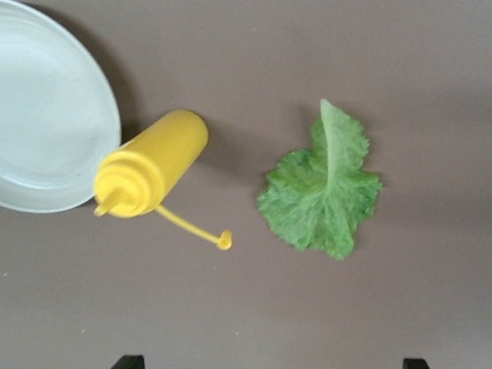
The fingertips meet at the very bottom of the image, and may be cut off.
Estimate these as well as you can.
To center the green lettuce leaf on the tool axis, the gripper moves 3 centimeters to the right and 4 centimeters up.
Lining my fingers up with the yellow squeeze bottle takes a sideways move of 10 centimeters to the left.
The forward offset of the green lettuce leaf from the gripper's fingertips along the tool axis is 27 centimeters.
